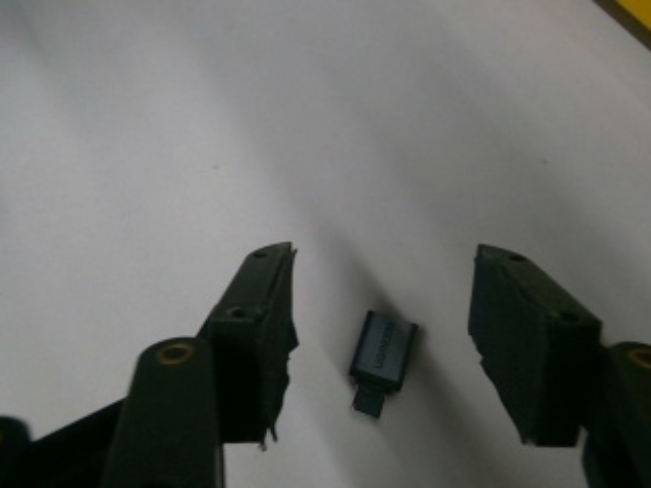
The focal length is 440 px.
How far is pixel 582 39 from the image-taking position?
0.145 m

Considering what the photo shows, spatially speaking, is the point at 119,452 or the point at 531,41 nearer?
the point at 119,452

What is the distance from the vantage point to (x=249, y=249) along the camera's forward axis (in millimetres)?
140

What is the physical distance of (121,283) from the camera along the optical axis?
14.3cm

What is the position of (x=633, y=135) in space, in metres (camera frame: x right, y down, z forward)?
(0.095, -0.034, 0.133)

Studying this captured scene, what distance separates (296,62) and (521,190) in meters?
0.090

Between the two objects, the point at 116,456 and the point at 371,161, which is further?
the point at 371,161

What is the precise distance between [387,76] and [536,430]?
121mm

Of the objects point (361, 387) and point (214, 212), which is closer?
point (361, 387)

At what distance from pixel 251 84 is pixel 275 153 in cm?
3.0

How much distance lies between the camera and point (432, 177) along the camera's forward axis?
13.8 cm

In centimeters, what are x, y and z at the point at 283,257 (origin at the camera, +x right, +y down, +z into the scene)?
(-0.8, 0.3, 9.1)

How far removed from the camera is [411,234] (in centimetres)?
13.3

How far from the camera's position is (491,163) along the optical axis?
137 mm

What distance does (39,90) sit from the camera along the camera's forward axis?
0.566 ft

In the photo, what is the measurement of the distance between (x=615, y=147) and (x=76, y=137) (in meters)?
0.183

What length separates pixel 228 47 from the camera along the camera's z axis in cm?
16.6

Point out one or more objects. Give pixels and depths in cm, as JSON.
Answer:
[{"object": "small grey USB adapter", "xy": [381, 356], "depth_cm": 11.6}]
